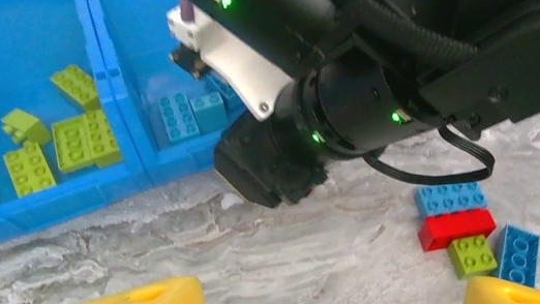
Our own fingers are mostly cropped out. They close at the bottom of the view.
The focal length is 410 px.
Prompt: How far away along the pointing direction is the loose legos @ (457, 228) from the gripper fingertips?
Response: 9.1 inches.

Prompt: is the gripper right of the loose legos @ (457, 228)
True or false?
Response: False.

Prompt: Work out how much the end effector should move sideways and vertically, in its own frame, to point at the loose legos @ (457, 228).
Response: Right 4.5 inches and down 6.0 inches.

